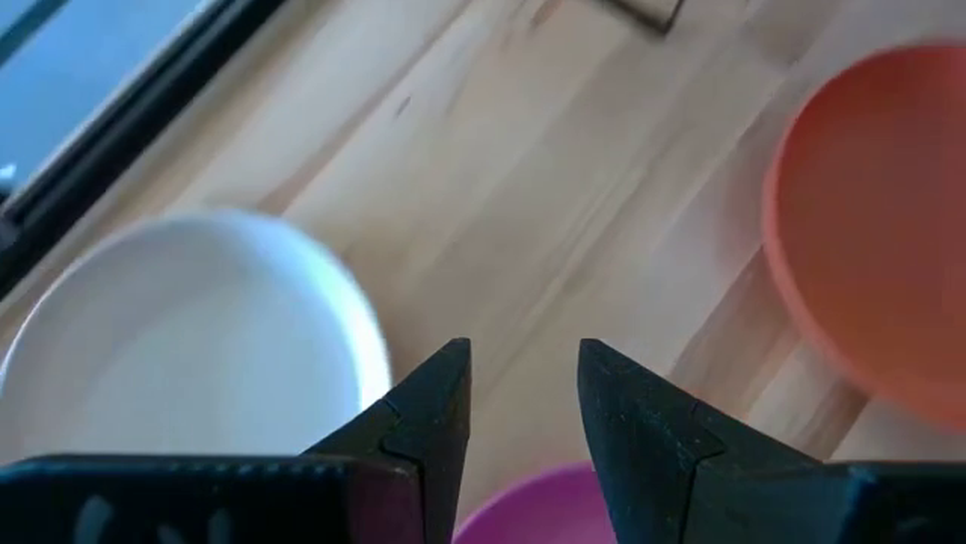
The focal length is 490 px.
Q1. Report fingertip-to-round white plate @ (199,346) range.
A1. 9.3 inches

